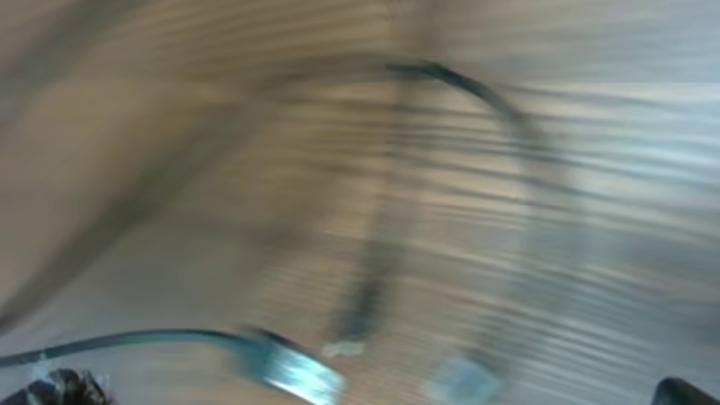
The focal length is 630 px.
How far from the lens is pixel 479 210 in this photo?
0.838ft

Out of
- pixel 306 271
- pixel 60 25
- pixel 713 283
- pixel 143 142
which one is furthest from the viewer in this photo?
pixel 60 25

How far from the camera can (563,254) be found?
237 mm

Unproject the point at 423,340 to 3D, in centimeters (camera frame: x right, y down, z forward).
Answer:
(2.8, 6.0, 27.5)

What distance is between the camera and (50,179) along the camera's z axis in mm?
428

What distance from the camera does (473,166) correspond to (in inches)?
10.03

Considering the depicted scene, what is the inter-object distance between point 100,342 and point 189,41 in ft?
0.67

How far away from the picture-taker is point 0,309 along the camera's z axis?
1.573 ft

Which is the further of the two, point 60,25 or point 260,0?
point 60,25

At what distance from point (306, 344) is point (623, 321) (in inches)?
6.02

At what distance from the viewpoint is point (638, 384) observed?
225mm

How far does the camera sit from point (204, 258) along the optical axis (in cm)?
35.0

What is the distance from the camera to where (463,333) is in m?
0.26

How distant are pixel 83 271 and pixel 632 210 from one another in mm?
342

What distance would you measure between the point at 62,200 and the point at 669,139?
0.37m

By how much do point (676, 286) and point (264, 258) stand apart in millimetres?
194

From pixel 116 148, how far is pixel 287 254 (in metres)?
0.15

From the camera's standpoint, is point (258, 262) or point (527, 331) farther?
point (258, 262)

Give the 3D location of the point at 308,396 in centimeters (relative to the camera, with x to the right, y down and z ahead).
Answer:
(-2.5, 9.6, 31.5)

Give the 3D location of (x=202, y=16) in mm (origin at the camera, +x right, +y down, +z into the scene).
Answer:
(-85, -101, 336)

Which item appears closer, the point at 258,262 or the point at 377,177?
the point at 377,177

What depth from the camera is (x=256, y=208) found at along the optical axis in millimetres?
324

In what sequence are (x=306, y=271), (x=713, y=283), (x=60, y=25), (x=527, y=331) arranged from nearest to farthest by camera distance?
(x=713, y=283), (x=527, y=331), (x=306, y=271), (x=60, y=25)
